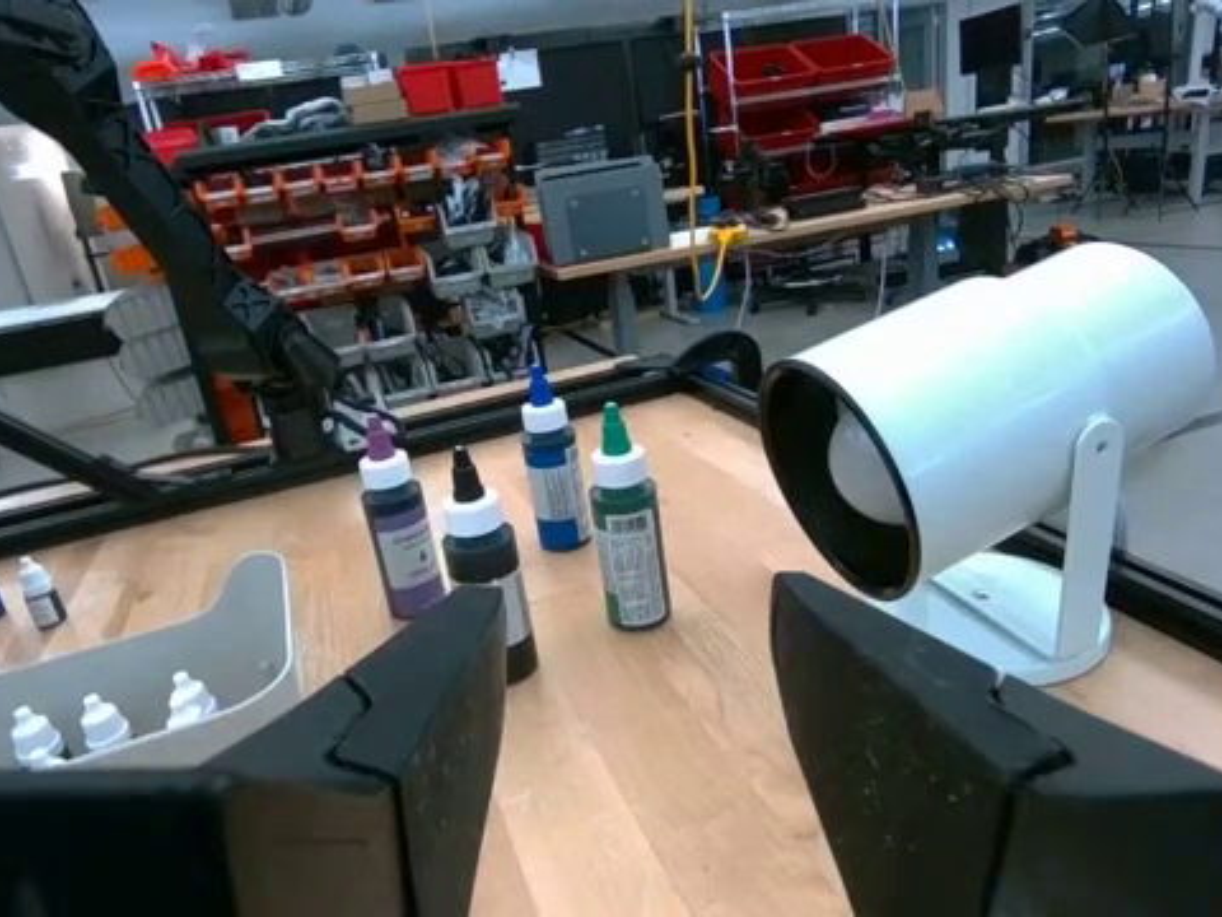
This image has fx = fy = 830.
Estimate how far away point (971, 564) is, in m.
0.415
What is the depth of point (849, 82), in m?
3.249
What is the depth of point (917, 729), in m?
0.070
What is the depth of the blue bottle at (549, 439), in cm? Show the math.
Real size ≈ 11.8 cm
Opposite edges: (537, 367), (567, 548)
Size in the image = √((567 - 537)² + (548 - 367)²) = 183 px
Depth = focal length × real size / size in the image = 830 × 11.8 / 183 = 53.5 cm
